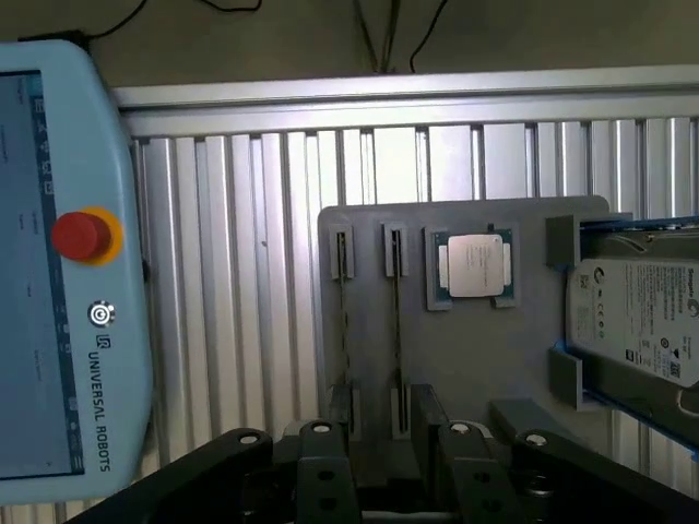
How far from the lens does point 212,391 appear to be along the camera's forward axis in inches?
12.38

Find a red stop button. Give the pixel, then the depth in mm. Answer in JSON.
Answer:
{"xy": [80, 235], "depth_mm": 249}

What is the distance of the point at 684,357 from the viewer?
0.198m

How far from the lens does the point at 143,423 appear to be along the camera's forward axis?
0.280 m

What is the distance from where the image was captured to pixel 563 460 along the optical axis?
0.092 m

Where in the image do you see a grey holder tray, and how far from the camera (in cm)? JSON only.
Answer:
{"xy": [481, 371], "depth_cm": 30.7}

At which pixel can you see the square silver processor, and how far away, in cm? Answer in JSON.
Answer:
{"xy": [476, 264], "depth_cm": 29.1}

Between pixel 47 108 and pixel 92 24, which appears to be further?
pixel 92 24

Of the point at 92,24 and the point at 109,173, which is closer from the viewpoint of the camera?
the point at 109,173

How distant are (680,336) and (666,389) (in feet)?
0.097

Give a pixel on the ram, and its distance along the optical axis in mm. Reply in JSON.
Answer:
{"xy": [394, 326], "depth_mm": 306}

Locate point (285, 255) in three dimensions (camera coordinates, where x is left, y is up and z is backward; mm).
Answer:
(46, 8, -312)

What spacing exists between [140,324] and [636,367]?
29.4 cm

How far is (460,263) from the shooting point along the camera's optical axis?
291mm

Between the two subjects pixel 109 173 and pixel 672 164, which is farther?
pixel 672 164

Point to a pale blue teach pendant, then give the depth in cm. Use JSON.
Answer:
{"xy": [67, 273], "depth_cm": 26.9}

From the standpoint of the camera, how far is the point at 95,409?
27.5cm

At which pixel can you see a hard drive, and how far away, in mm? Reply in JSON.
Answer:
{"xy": [640, 316], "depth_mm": 225}

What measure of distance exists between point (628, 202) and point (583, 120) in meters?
0.068

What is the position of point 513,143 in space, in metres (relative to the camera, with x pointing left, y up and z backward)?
(-0.119, 0.089, -0.308)

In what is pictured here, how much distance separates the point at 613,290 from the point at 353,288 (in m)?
0.161

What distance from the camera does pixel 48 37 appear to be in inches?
45.98

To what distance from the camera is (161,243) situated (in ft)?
1.017
